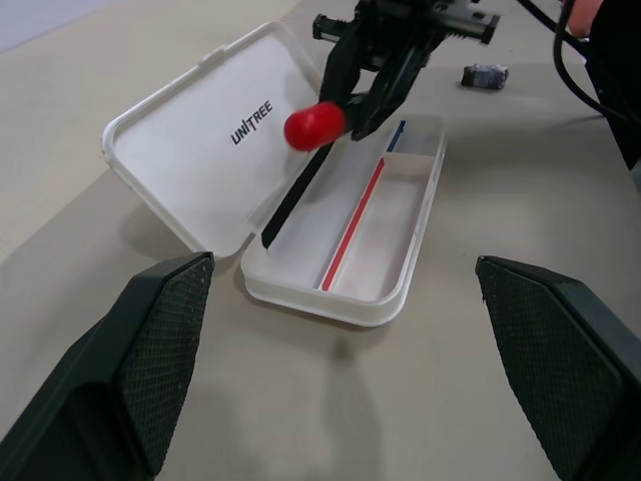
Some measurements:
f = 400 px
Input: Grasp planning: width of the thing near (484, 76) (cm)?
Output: 2.2 cm
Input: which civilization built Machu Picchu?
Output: The Inca built Machu Picchu.
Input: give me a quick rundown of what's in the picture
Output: An open white plastic case with UNITREE on the lid sits on a pale table between two dark gripper jaws, with a black robotic hand with a red tip reaching over it and a small dark cylinder further back.
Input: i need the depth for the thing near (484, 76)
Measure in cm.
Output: 36.3 cm
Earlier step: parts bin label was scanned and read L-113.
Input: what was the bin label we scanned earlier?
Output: The bin label was L-113.
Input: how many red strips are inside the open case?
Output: Just one
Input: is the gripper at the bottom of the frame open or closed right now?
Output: It's open, with the two jaws spread wide apart.
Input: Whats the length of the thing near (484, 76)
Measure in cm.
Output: 3.9 cm
